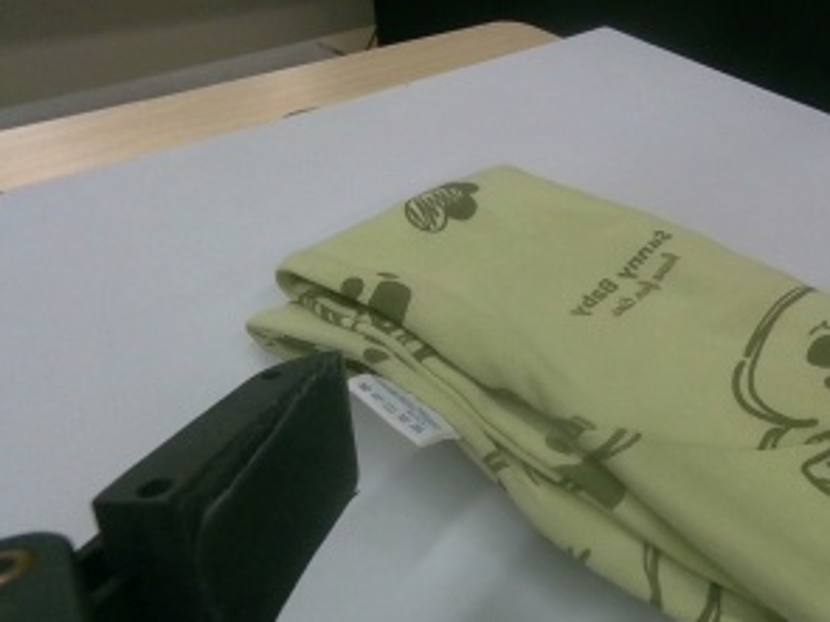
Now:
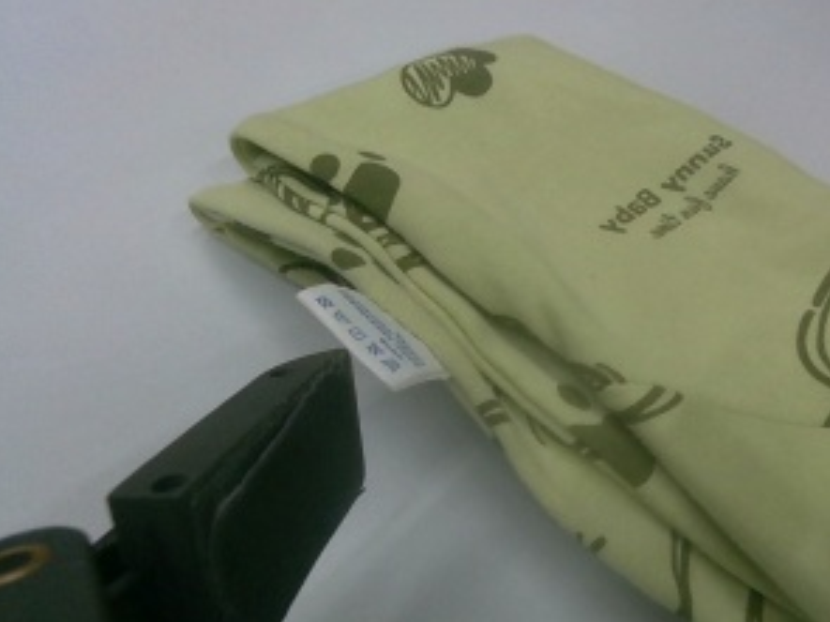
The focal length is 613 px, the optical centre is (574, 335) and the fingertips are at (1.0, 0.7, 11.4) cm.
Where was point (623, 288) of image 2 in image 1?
[591, 358]
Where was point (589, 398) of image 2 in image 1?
[570, 444]
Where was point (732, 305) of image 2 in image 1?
[680, 362]
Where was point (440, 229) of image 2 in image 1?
[445, 325]
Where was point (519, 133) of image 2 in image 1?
[501, 245]
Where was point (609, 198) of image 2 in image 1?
[576, 289]
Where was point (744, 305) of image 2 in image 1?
[689, 361]
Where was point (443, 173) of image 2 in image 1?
[443, 282]
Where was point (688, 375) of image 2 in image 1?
[645, 419]
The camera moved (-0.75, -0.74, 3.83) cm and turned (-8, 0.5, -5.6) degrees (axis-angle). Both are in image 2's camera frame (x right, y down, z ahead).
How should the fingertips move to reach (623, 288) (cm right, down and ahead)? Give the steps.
Match in image 1: (591, 358)
Lens distortion: small
Corrected for the turn = (591, 358) rotated by (8, -0.5, 5.6) degrees = (588, 274)
Shift in x = 588 - 623 = -35 px
Pixels from centre = 588 - 574 = 14 px
Depth = (focal length * move right - pixels from centre * move ahead) / shift = (613 * (-0.75) - 14 * 3.83) / (-35) = (-459.75 - 53.62) / (-35) = -513.37 / (-35) = 14.7 cm
Right of the camera = (x - centre x) * depth / focal length = (623 - 574) * 14.7 / 613 = 1.2 cm
Down from the camera = (y - centre y) * depth / focal length = (288 - 335) * 14.7 / 613 = -1.1 cm
Offset = (right, down, depth) - fingertips = (1.2, -1.1, 14.7) - (1.0, 0.7, 11.4) = (0.2, -1.8, 3.3) cm
Would the fingertips close on that exact spot? no
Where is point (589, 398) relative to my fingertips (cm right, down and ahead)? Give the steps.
Match in image 1: (570, 444)
Lens distortion: small
Corrected for the turn = (570, 444) rotated by (8, -0.5, 5.6) degrees = (558, 356)
Shift in y = 356 - 398 = -42 px
Pixels from centre = 356 - 335 = 21 px
Depth = (focal length * move down - pixels from centre * move ahead) / shift = (613 * (-0.74) - 21 * 3.83) / (-42) = (-453.62 - 80.43) / (-42) = -534.05 / (-42) = 12.7 cm
Right of the camera = (x - centre x) * depth / focal length = (589 - 574) * 12.7 / 613 = 0.3 cm
Down from the camera = (y - centre y) * depth / focal length = (398 - 335) * 12.7 / 613 = 1.3 cm
Offset = (right, down, depth) - fingertips = (0.3, 1.3, 12.7) - (1.0, 0.7, 11.4) = (-0.7, 0.6, 1.3) cm
Would the fingertips close on that exact spot? maybe
